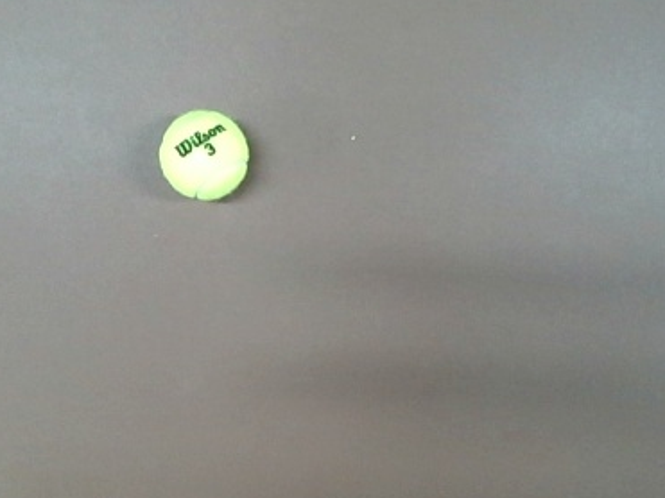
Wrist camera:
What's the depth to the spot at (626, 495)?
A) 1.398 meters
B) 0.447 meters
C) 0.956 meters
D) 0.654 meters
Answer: D)
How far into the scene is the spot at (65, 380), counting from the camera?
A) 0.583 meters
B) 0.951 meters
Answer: A)
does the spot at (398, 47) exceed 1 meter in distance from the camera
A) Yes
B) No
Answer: B)
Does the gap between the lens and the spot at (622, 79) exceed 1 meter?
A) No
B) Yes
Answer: A)
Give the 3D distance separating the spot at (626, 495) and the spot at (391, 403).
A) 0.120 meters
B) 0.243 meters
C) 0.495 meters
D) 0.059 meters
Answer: B)
